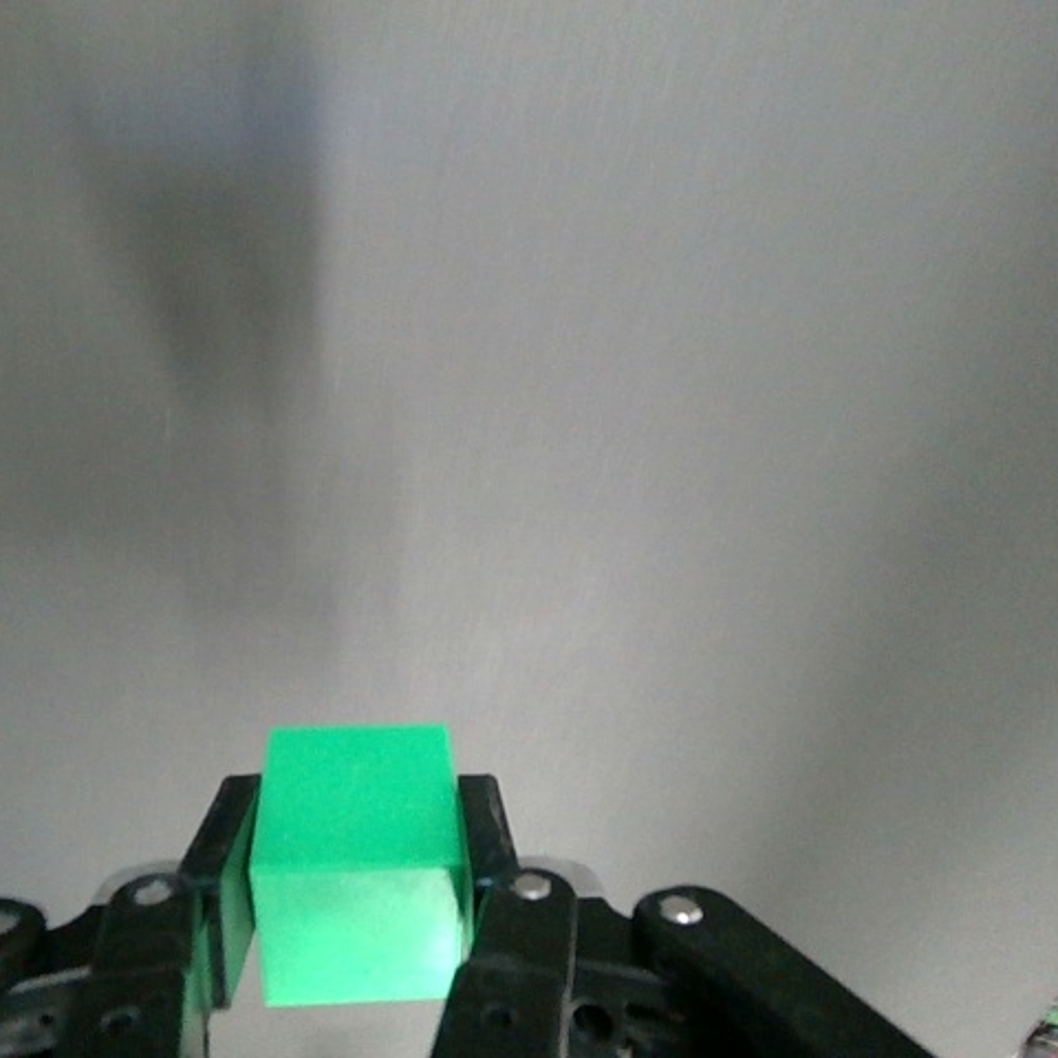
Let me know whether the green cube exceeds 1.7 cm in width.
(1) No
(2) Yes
(2)
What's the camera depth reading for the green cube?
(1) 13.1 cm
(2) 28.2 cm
(1)
